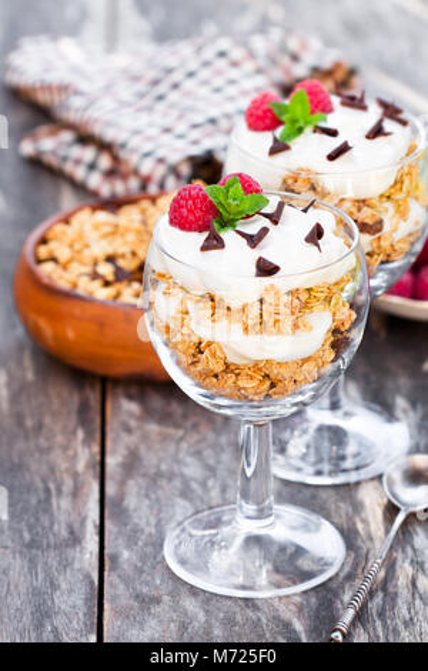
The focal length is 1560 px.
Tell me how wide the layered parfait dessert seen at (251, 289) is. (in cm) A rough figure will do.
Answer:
7
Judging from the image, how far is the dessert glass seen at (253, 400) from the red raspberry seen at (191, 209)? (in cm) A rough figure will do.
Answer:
7
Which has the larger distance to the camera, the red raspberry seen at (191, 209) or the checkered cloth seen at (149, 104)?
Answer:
checkered cloth
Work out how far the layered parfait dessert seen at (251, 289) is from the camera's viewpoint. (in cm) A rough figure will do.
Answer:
51
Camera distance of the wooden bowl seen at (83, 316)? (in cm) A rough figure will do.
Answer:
66
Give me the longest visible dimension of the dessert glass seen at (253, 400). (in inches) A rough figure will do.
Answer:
5
